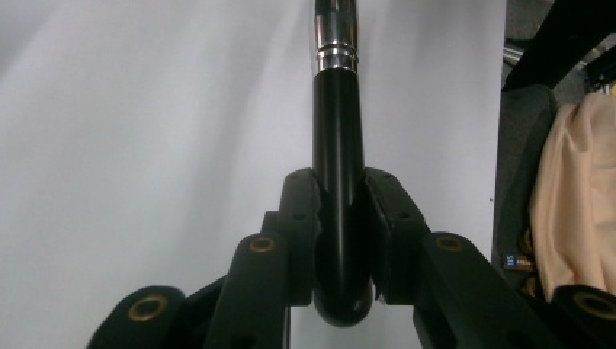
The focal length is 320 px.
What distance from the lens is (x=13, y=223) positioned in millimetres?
154

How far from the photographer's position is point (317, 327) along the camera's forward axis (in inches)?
6.15

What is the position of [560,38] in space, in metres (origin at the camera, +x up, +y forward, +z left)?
(0.164, 0.377, -0.303)

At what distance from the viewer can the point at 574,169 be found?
24.8cm

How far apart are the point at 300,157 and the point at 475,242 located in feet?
0.376

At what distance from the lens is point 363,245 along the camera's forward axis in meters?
0.096

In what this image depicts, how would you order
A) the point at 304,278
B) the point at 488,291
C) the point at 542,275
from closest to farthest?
the point at 488,291
the point at 304,278
the point at 542,275

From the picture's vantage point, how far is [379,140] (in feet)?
0.659

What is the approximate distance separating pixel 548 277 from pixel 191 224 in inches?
9.58

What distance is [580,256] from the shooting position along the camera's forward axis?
0.215 meters

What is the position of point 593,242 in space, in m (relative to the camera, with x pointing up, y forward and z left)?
(-0.047, 0.216, -0.197)

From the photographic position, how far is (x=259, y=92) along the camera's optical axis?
201 mm

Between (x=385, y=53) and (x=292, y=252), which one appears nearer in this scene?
(x=292, y=252)

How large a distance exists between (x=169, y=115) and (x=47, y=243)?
3.50 inches

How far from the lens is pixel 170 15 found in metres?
0.214

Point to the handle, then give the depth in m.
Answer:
(337, 191), 0.103 m

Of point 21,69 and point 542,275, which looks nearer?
point 21,69

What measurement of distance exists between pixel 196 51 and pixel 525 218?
11.31 inches
